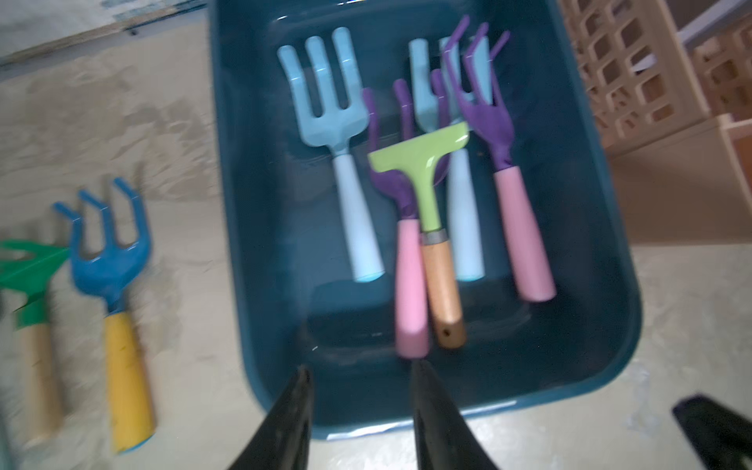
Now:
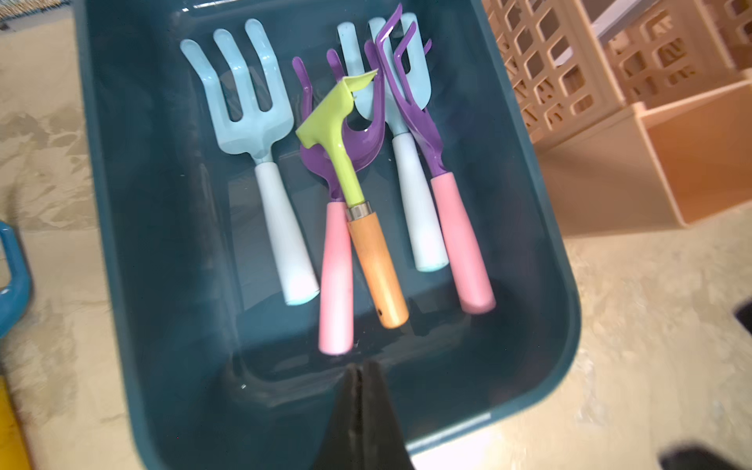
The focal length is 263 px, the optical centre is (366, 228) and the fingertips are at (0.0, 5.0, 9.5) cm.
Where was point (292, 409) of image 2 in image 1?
[358, 372]
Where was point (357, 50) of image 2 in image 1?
[425, 58]
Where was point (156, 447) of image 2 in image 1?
[262, 382]
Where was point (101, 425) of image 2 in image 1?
[197, 362]
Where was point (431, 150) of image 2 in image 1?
[498, 145]
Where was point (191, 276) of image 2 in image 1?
[276, 248]
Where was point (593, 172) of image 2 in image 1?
[667, 180]
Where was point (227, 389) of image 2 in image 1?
[301, 346]
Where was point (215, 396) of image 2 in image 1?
[292, 350]
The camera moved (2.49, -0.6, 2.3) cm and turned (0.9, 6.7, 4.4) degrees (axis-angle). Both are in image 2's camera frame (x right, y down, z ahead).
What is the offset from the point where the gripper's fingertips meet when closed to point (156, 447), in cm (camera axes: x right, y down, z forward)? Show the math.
Match in image 1: (262, 382)
Lens distortion: small
With the camera's turn undone = (262, 382) rotated by (-0.9, -6.7, -4.4) degrees = (237, 405)
Shift in x = 237 - 156 = 81 px
Pixels from centre = 237 - 366 = -129 px
Depth = (focal length * move right - pixels from centre * move ahead) / shift = (263 * 2.49 - (-129) * 2.3) / 81 = (654.87 - (-296.7)) / 81 = 951.57 / 81 = 11.7 cm
Right of the camera ~ -9.3 cm
Down from the camera ~ 9.2 cm
From the fingertips = (right, down, depth) - fingertips = (-9.3, 9.2, 11.7) - (0.0, 5.0, 9.5) = (-9.3, 4.2, 2.2) cm
Is that point where the fingertips would close? no
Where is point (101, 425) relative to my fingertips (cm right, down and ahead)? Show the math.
Match in image 1: (197, 362)
Lens distortion: small
With the camera's turn undone = (197, 362) rotated by (-0.9, -6.7, -4.4) degrees = (160, 394)
Shift in x = 160 - 101 = 59 px
Pixels from centre = 160 - 366 = -206 px
Depth = (focal length * move right - pixels from centre * move ahead) / shift = (263 * 2.49 - (-206) * 2.3) / 59 = (654.87 - (-473.8)) / 59 = 1128.67 / 59 = 19.1 cm
Right of the camera ~ -19.3 cm
Down from the camera ~ 13.5 cm
From the fingertips = (right, down, depth) - fingertips = (-19.3, 13.5, 19.1) - (0.0, 5.0, 9.5) = (-19.3, 8.5, 9.6) cm
Is that point where the fingertips would close? no
